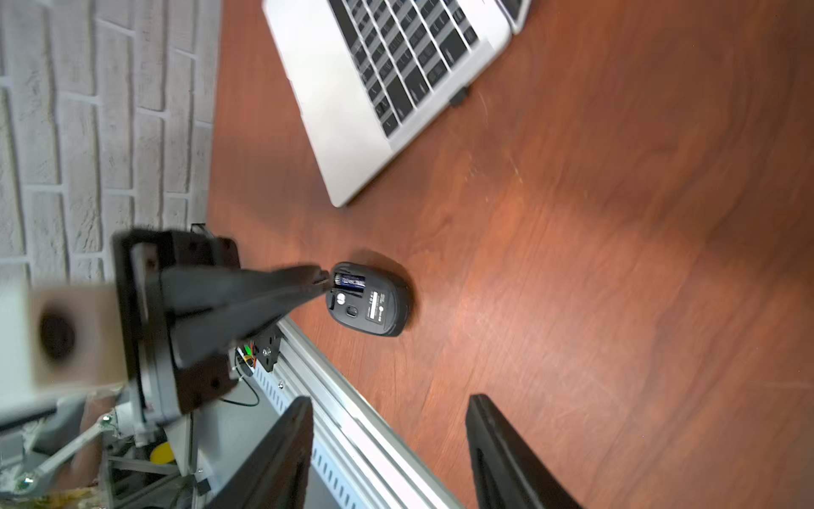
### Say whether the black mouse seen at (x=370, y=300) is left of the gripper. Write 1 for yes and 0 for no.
1

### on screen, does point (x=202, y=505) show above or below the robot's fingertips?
In the photo, point (x=202, y=505) is below the robot's fingertips.

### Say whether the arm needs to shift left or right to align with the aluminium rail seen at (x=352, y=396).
My answer: left.

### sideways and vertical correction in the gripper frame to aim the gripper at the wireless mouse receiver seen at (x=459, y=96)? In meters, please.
The gripper should go 0.047 m right and 0.090 m up.

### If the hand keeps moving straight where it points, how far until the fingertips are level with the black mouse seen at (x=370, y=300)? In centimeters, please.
I'd say 16.1 cm.

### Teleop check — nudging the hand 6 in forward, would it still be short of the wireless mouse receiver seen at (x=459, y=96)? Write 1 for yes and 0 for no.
1

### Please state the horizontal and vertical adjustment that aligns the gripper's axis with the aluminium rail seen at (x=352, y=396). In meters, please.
In gripper coordinates, pointing the fingers straight at the aluminium rail seen at (x=352, y=396) calls for a shift of 0.056 m left and 0.206 m down.

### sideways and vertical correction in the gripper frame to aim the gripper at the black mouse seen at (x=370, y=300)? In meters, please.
In the gripper's own frame, pointing the fingers straight at the black mouse seen at (x=370, y=300) calls for a shift of 0.028 m left and 0.071 m down.

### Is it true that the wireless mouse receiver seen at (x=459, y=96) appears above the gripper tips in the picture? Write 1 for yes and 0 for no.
1.

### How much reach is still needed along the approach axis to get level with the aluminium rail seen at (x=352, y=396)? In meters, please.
It's 0.169 m.

